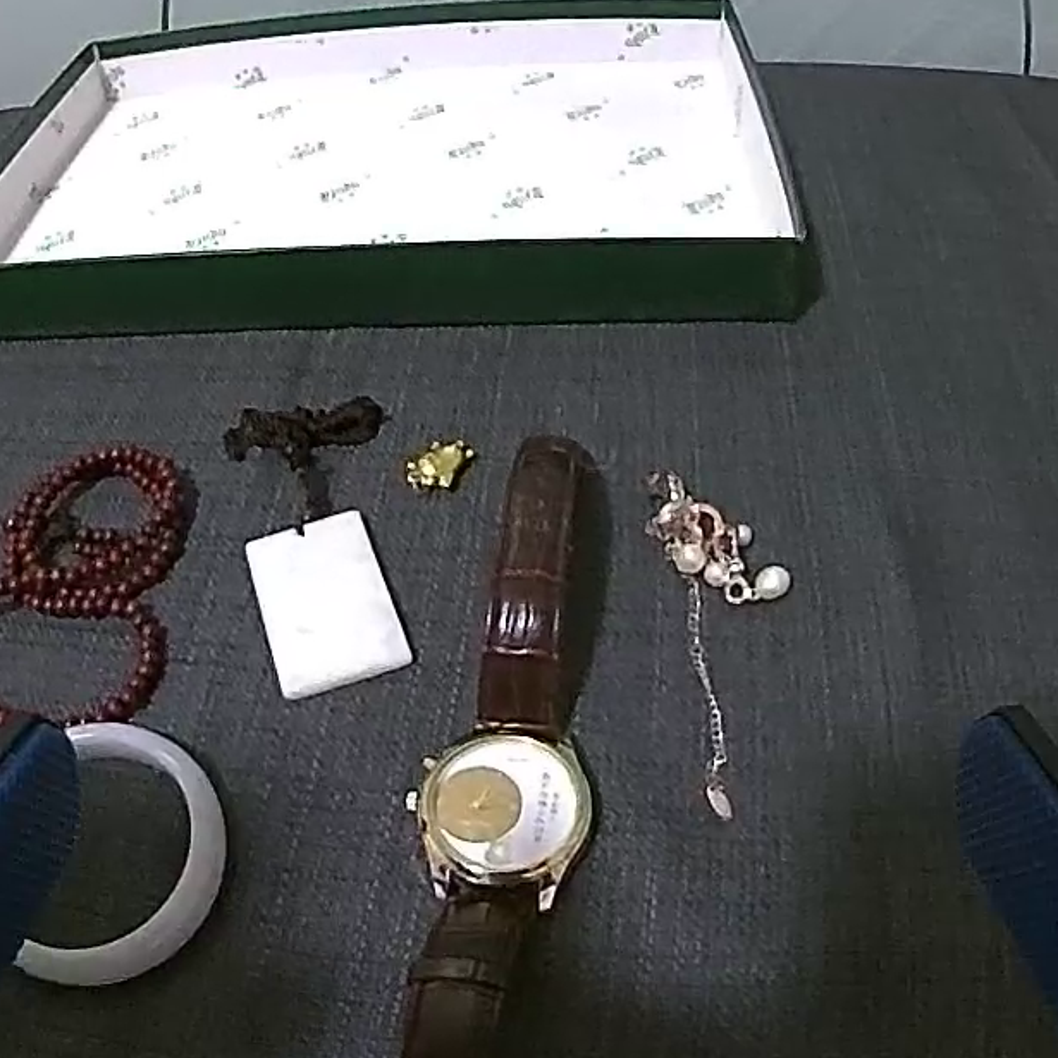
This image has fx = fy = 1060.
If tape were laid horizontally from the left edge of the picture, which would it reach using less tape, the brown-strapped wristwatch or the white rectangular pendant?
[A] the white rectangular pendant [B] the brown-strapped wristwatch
A
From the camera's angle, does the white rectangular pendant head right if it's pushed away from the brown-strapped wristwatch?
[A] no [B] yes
A
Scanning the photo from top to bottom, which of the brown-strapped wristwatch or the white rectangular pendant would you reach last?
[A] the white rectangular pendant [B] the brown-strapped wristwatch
B
